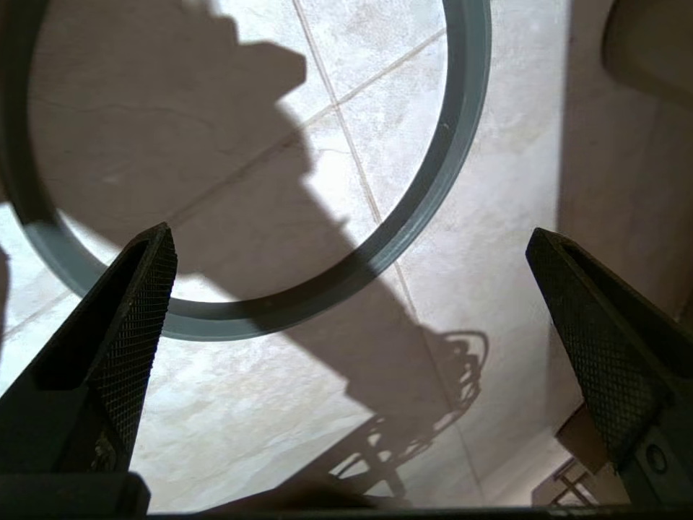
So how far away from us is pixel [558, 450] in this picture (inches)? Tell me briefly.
The camera sees pixel [558, 450] at a depth of 47.8 in.
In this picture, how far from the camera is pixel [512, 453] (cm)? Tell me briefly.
The range from the camera to pixel [512, 453] is 97.1 cm.
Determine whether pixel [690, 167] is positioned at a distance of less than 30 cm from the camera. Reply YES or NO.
NO
